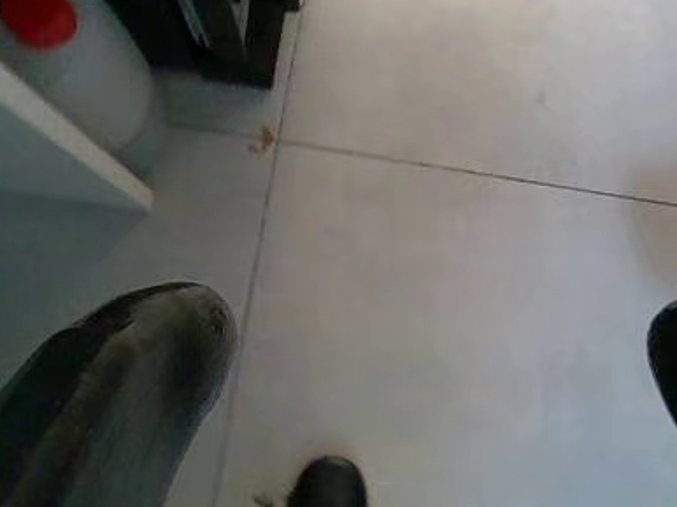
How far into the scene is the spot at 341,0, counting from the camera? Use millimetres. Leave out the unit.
716
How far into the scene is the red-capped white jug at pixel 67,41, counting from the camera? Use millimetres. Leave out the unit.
477
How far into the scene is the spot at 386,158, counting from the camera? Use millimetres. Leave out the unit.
694
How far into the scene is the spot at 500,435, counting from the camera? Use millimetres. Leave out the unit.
662
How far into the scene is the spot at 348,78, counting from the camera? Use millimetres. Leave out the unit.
705
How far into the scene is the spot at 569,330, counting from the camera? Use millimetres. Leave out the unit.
674
